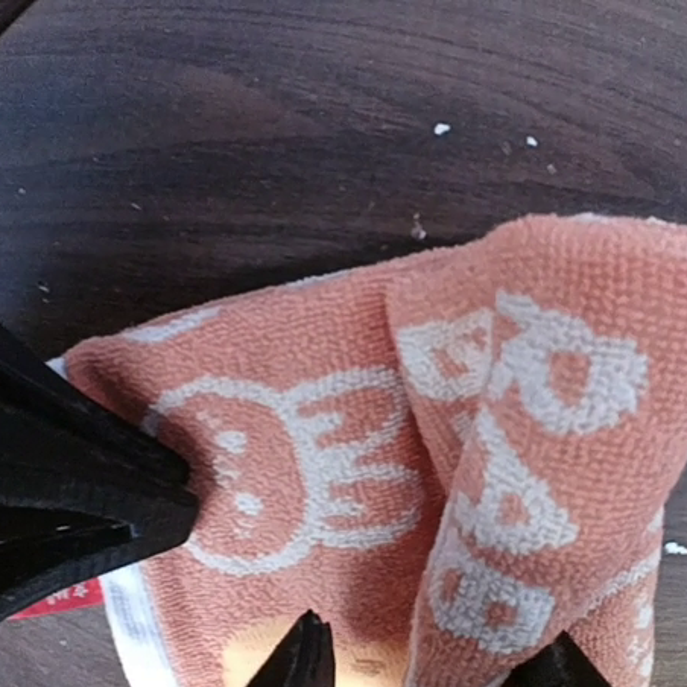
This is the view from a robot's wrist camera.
How far is the cloth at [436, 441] in front of your fingers, counting only the direction they point? Answer: 1.6 cm
Relative to the claw's center line in the wrist camera, how far up or down is the cloth? Answer: 3.7 cm up
How far must I translate sideways so my jaws align with the cloth? Answer: 0.2 cm right
